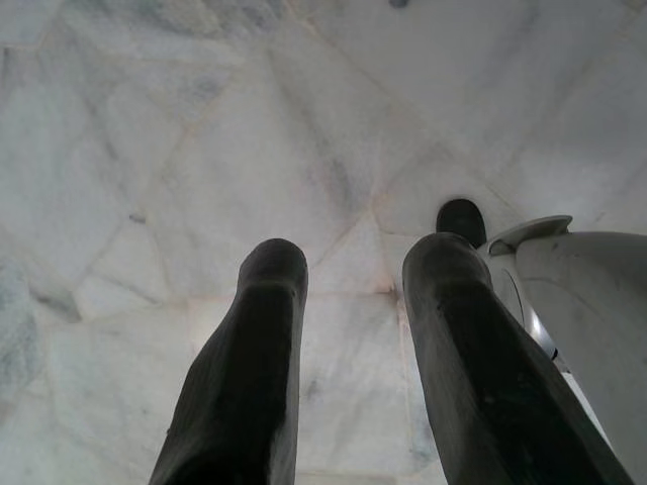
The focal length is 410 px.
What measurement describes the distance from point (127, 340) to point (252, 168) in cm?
37.1

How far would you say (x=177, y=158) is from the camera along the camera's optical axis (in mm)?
649

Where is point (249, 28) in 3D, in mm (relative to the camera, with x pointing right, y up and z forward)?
(-115, 318, 612)

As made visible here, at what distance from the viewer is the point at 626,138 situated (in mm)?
537

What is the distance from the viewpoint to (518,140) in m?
0.558

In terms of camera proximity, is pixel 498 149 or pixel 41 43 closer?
pixel 498 149

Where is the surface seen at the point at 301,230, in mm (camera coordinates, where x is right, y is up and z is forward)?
(-37, 18, 625)

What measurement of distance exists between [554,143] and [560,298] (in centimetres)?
43.5

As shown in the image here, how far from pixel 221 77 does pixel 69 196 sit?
0.334m

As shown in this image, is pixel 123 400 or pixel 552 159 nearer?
pixel 552 159

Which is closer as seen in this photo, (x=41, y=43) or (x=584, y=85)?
(x=584, y=85)

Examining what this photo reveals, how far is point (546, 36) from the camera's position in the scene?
54.2cm

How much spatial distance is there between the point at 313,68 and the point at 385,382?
18.94 inches

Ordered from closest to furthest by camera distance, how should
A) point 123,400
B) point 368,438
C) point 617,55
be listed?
point 617,55 → point 368,438 → point 123,400

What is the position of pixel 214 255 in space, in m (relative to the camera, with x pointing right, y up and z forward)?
(-0.177, -0.020, 0.656)

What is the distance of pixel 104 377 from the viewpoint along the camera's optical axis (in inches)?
28.60

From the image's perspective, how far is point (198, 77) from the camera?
2.070 feet

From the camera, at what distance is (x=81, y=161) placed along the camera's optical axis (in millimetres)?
684

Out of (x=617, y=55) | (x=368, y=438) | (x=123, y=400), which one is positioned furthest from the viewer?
(x=123, y=400)

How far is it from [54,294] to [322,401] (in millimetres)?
506

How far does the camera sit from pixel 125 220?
68.0cm

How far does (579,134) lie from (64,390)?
933 mm

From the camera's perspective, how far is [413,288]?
0.293 ft
